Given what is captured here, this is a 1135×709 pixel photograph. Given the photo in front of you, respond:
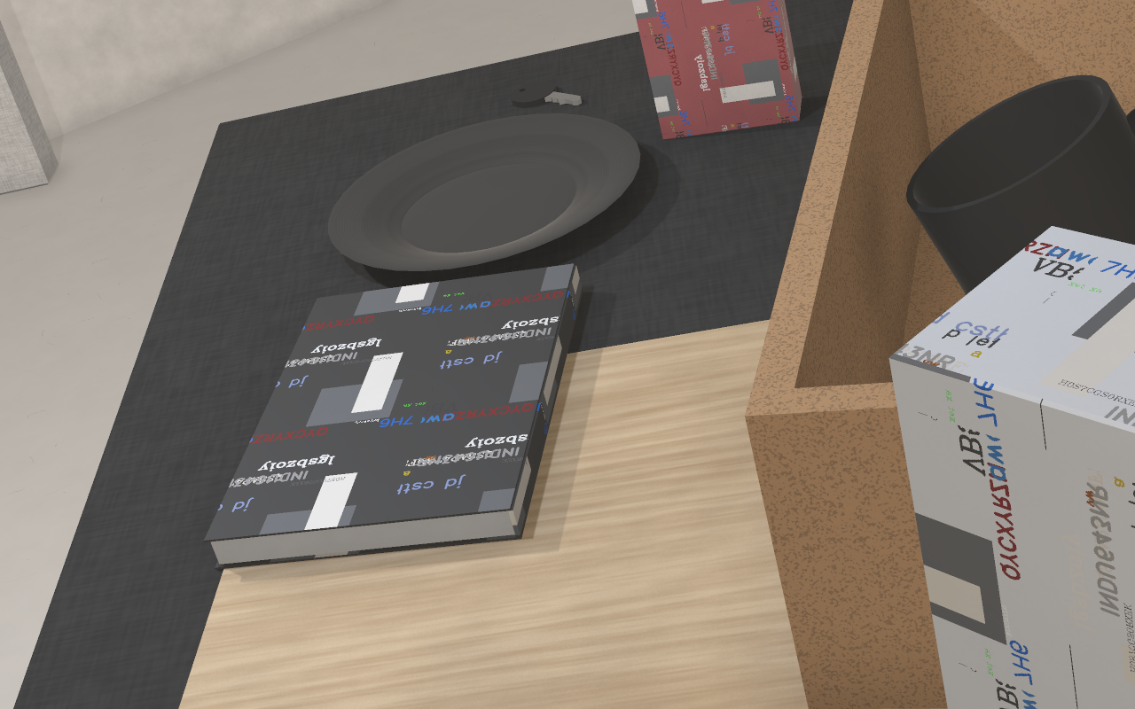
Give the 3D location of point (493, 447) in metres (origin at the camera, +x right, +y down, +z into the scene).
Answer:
(-0.031, 0.039, 0.791)

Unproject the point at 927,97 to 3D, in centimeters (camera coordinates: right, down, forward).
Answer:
(17.4, -12.4, 92.9)

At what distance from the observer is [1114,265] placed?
399mm

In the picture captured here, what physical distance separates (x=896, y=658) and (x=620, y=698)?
0.102 meters

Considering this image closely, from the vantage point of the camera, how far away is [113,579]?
0.802m

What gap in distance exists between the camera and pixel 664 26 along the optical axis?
3.291 feet

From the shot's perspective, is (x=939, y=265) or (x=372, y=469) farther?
(x=939, y=265)

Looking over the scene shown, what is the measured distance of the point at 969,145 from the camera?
762mm

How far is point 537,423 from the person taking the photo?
0.805 meters

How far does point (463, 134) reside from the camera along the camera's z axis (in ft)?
3.516

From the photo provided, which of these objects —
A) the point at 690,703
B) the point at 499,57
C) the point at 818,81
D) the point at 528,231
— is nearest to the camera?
the point at 690,703

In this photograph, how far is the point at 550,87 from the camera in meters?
1.127

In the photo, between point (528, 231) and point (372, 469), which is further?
point (528, 231)

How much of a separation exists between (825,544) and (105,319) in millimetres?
2095

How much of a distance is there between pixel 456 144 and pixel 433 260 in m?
0.132

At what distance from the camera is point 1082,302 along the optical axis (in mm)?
390

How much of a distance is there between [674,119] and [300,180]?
225 millimetres
